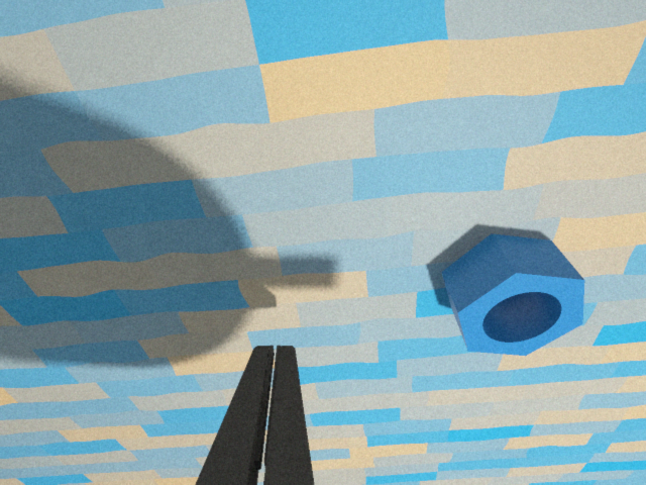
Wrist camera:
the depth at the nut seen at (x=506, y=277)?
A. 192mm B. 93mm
B
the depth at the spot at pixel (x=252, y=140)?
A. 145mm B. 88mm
B
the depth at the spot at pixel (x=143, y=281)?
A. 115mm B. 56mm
A
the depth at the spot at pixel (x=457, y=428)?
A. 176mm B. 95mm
A
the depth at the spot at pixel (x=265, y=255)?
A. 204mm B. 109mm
B
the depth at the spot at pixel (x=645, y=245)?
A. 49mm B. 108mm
B
